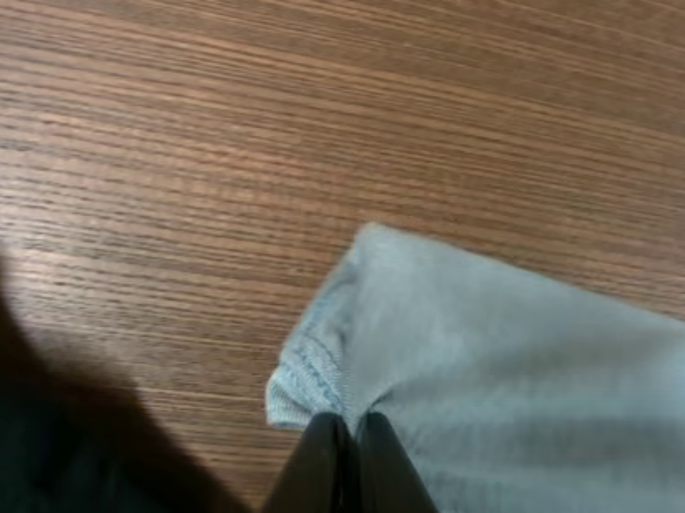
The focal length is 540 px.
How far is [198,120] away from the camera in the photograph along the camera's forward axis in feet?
0.535

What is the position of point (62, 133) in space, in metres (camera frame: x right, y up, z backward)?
(-0.081, 0.036, -0.156)

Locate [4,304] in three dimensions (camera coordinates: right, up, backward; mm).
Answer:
(-93, -13, -149)

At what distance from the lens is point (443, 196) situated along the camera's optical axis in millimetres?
173

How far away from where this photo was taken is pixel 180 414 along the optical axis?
0.153m

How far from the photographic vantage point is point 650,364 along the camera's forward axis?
0.174 meters

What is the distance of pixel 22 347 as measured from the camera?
14.9 cm

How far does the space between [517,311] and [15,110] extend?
0.525ft

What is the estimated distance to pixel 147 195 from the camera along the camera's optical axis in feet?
0.519

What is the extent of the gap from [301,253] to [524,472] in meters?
0.095

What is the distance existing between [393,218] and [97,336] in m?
0.093

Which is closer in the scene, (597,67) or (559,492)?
(559,492)

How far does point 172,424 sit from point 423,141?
0.114 metres

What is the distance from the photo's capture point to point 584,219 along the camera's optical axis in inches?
7.13

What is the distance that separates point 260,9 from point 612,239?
0.459ft

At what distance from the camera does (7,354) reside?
0.148 meters

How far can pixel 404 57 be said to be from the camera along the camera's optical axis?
0.579ft

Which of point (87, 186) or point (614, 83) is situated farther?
point (614, 83)

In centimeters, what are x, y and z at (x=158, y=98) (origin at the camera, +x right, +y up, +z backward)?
(-5.5, 4.7, -16.2)

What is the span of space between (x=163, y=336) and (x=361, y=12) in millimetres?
120

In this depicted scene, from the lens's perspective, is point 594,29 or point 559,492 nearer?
point 559,492
